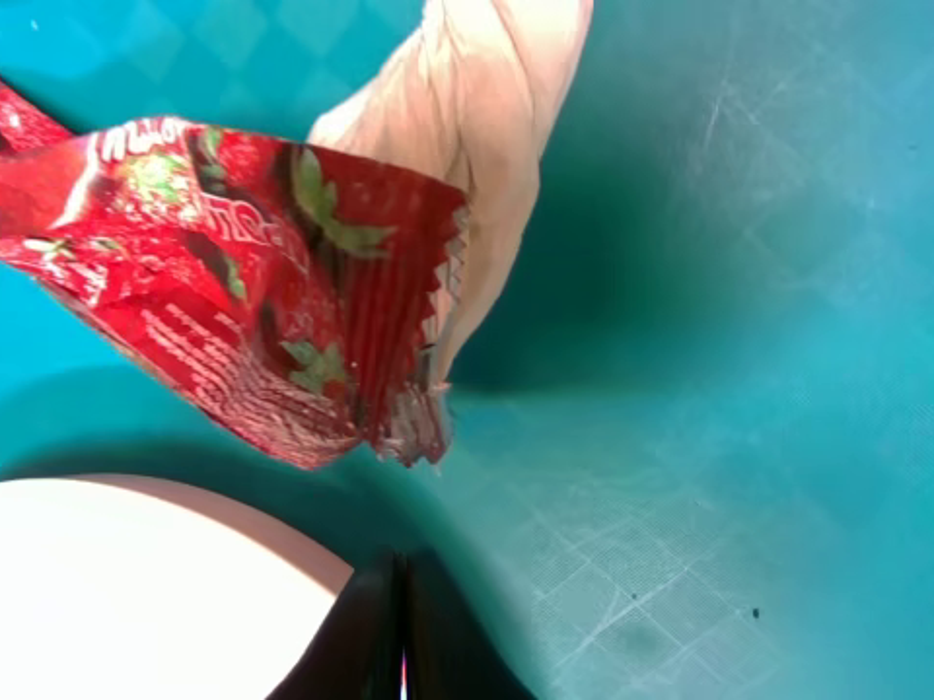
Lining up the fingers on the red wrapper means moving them 2 cm to the left and 5 cm up.
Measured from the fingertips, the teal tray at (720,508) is 6 cm away.
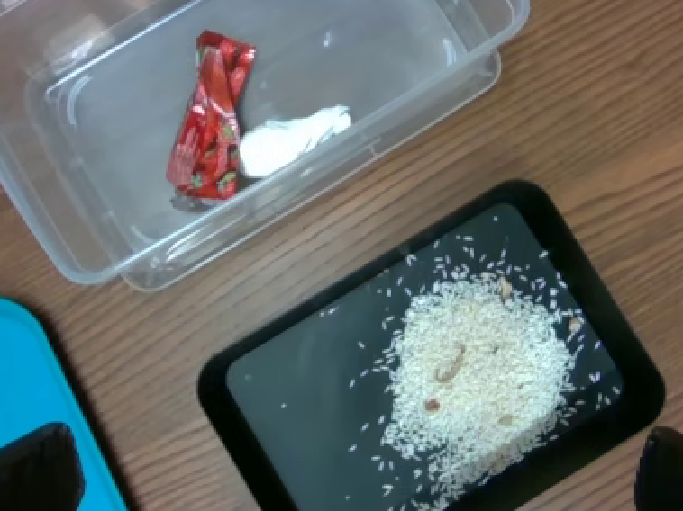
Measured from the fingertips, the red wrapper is 34 cm away.
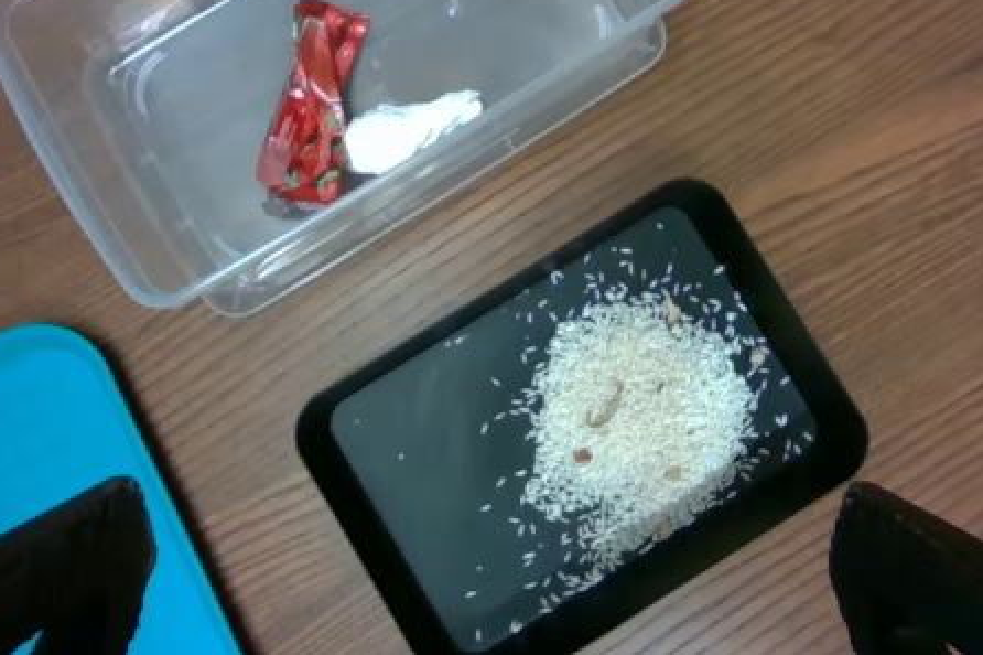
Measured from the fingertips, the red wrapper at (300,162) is 33 cm away.
